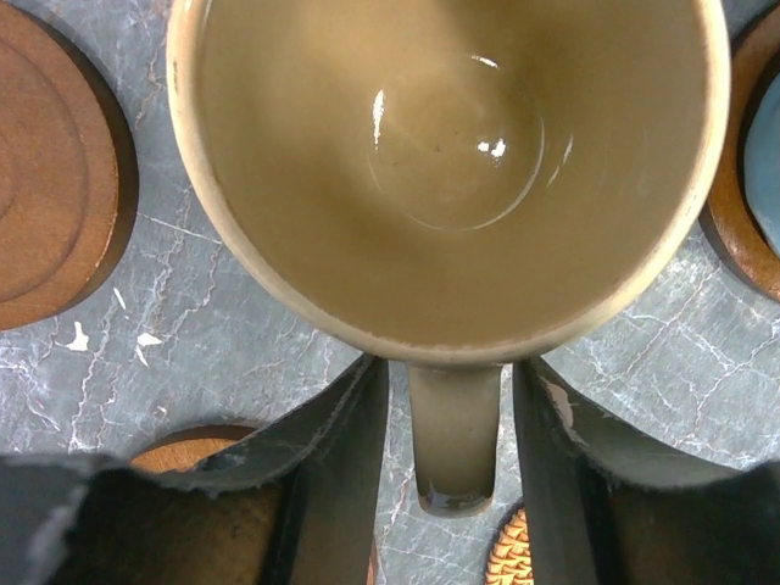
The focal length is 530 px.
Hey, is the beige mug at column 452, row 151 within 6 in of your fingertips right now? Yes or no?
yes
